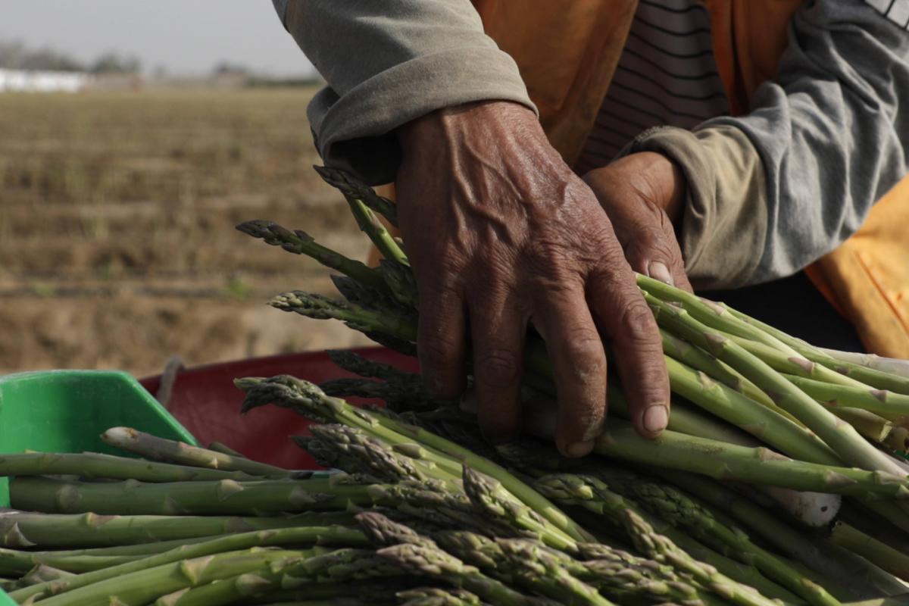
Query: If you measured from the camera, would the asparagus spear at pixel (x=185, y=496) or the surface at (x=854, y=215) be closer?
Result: asparagus spear at pixel (x=185, y=496)
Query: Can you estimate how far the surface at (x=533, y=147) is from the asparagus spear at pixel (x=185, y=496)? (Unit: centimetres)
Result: 24.9
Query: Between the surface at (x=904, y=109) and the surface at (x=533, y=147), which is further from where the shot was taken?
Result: surface at (x=904, y=109)
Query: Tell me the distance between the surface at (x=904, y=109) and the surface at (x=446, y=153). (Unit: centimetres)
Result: 41.7
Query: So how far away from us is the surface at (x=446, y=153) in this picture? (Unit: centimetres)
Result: 73.4
